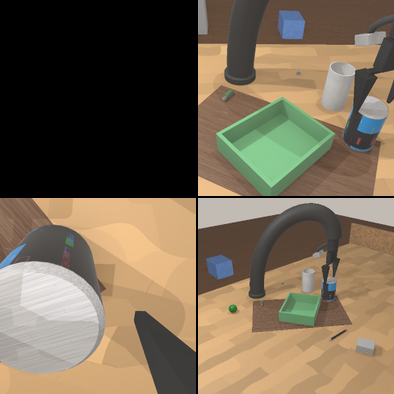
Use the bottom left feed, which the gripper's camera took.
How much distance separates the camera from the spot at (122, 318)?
25.3 centimetres
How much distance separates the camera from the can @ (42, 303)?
11.2 centimetres
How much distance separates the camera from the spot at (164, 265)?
22.8 centimetres
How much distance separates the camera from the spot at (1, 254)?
20.8 centimetres
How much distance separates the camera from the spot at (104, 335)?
26.2 centimetres
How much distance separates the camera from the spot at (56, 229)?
17.7 centimetres
